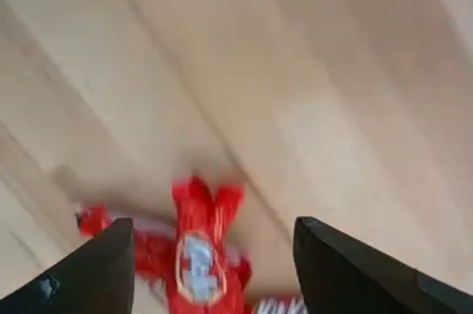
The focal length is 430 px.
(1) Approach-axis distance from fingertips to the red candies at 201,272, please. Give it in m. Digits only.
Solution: 0.057
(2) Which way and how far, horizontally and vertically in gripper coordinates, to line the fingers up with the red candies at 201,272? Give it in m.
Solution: 0.004 to the left, 0.049 down
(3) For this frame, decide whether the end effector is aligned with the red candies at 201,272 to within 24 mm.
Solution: nope
